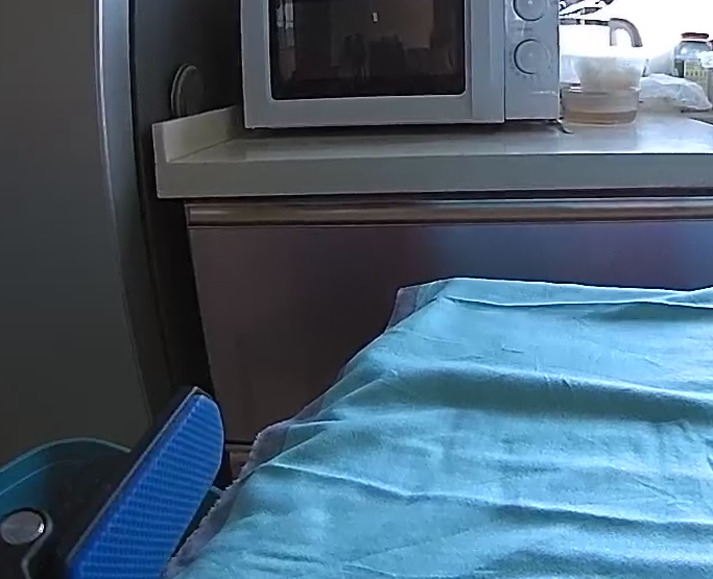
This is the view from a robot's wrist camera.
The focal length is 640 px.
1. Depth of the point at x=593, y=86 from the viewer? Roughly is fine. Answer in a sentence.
The point at x=593, y=86 appears at a camera distance of 909 mm.
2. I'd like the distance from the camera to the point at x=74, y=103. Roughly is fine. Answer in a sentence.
The distance between the lens and the point at x=74, y=103 is 613 mm.
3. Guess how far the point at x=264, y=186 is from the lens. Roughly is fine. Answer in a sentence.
Along the camera's viewing axis, the point at x=264, y=186 is 707 mm out.
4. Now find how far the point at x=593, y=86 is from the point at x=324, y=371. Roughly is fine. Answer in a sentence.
Between the point at x=324, y=371 and the point at x=593, y=86, the distance is 591 mm.
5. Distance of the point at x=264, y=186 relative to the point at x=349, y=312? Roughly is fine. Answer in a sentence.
A string stretched from the point at x=349, y=312 to the point at x=264, y=186 would measure 172 mm.
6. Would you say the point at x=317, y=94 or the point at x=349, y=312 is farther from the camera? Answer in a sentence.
Of the point at x=317, y=94 and the point at x=349, y=312, the one with the larger depth is the point at x=317, y=94.
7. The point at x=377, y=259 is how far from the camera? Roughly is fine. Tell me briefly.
The point at x=377, y=259 is at a depth of 716 mm.
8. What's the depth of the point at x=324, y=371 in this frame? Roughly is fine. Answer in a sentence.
Measured from the camera, the point at x=324, y=371 is 775 mm away.
